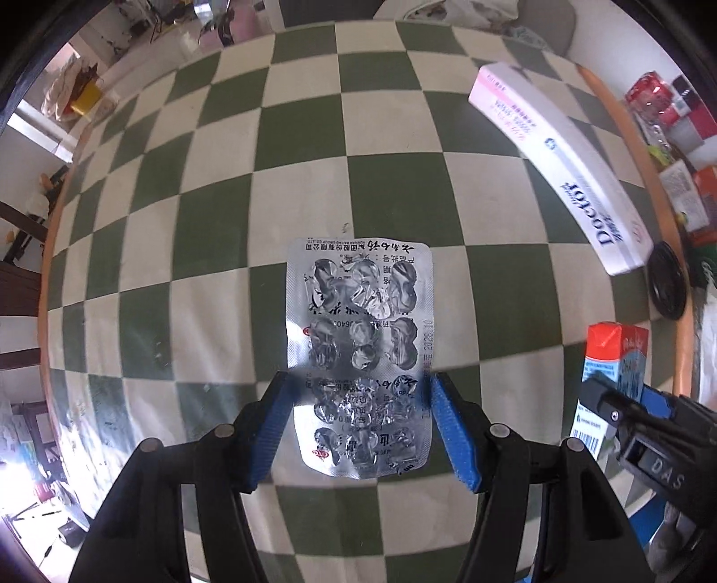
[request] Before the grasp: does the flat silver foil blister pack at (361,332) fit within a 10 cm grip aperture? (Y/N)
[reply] Y
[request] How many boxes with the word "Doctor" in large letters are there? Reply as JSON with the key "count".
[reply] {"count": 1}
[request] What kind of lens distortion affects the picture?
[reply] Wide-angle, fisheye-style curving
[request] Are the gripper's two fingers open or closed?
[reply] The gripper's fingers are open.
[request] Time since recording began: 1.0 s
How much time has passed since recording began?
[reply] 1.0 s
